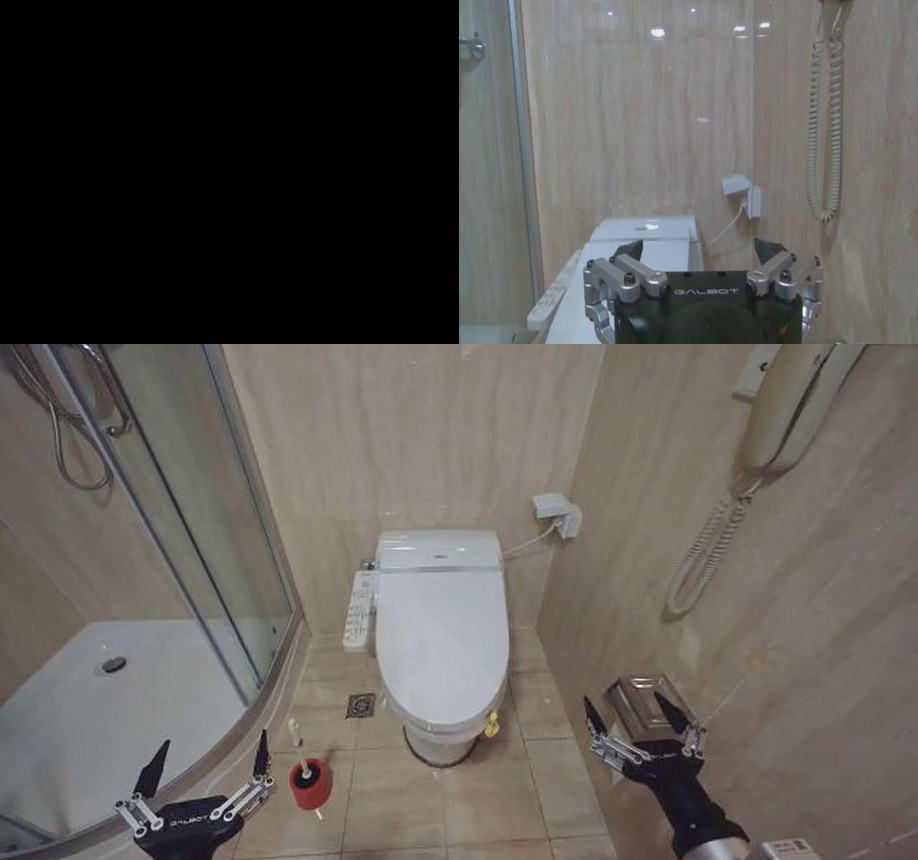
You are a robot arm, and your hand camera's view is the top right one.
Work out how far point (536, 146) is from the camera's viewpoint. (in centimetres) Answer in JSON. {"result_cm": 110.0}
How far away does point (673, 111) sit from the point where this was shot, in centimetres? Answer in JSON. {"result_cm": 107.1}
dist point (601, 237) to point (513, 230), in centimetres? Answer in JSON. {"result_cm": 53.8}
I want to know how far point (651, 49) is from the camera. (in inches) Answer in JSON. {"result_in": 41.2}
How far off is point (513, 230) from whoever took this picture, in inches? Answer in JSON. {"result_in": 42.3}
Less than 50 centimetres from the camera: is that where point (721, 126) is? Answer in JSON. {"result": false}
